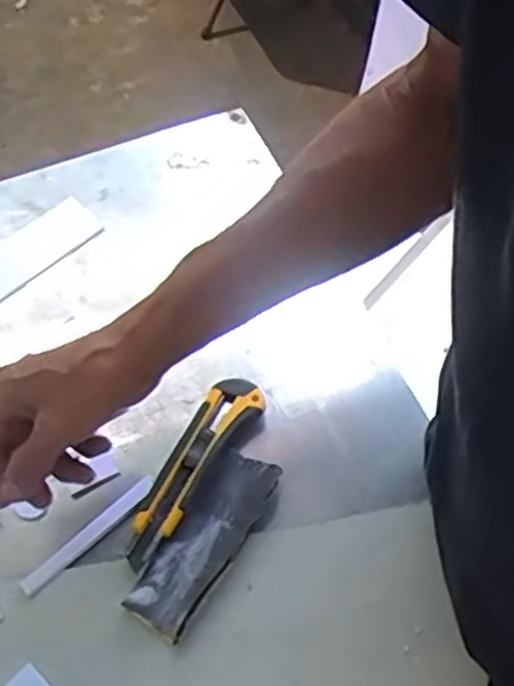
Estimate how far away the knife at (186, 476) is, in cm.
56.4
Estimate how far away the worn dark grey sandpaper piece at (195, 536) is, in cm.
53.9
